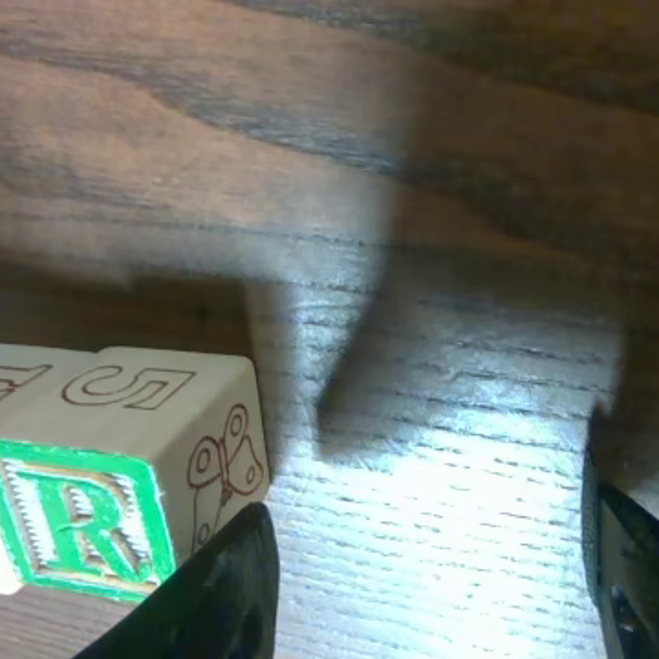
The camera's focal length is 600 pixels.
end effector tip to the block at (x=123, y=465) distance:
4.5 centimetres
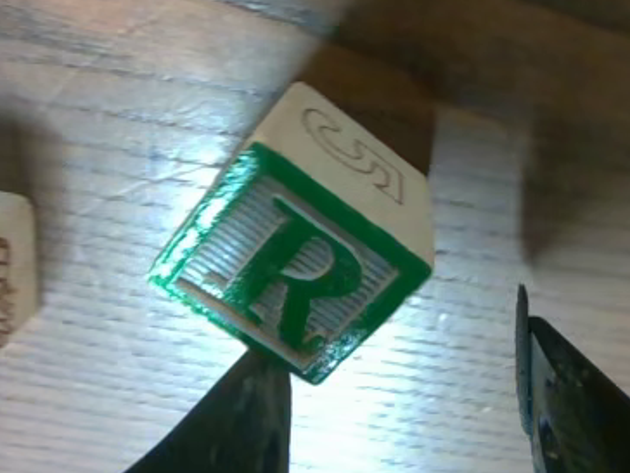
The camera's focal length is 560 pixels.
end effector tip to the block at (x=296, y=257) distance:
3.3 centimetres
